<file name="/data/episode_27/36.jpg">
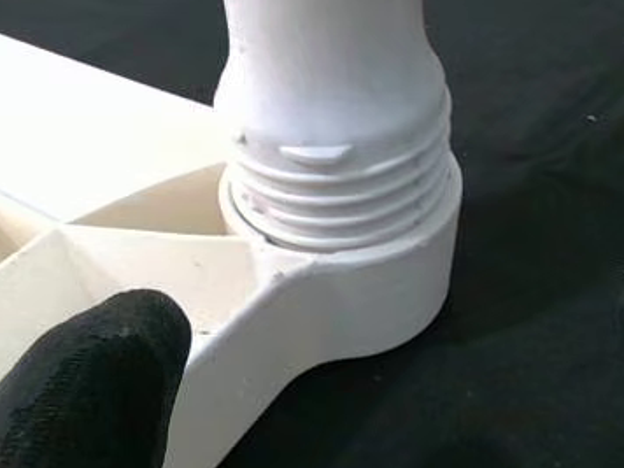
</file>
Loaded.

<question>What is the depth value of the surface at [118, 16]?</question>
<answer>40.9 cm</answer>
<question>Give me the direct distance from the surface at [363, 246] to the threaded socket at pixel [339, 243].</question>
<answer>0.6 cm</answer>
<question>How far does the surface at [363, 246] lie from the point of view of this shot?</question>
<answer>17.7 cm</answer>
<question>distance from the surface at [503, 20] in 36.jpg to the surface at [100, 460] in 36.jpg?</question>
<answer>33.0 cm</answer>
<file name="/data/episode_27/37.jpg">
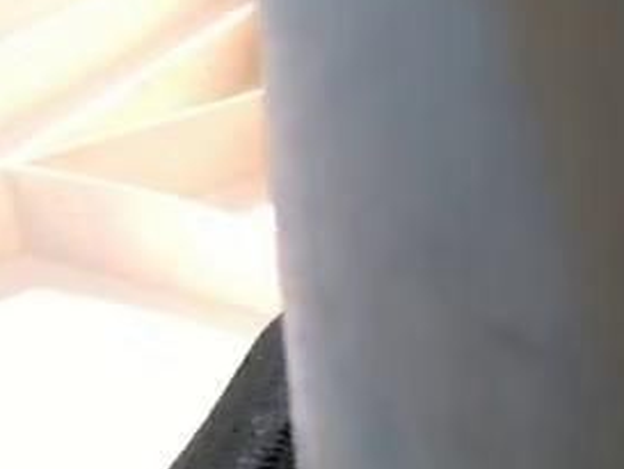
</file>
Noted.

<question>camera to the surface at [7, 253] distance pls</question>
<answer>24.5 cm</answer>
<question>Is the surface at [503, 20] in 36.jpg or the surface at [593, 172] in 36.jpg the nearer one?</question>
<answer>The surface at [593, 172] in 36.jpg</answer>
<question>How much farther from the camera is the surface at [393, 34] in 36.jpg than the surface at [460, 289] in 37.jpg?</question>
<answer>10.0 cm</answer>
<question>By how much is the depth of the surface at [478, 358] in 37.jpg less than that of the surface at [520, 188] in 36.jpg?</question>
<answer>20.8 cm</answer>
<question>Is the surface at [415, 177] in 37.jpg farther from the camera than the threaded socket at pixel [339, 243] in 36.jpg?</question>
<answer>No</answer>
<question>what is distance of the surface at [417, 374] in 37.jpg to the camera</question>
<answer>5.5 cm</answer>
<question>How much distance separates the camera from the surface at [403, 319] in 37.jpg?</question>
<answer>5.4 cm</answer>
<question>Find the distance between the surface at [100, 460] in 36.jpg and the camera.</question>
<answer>7.6 cm</answer>
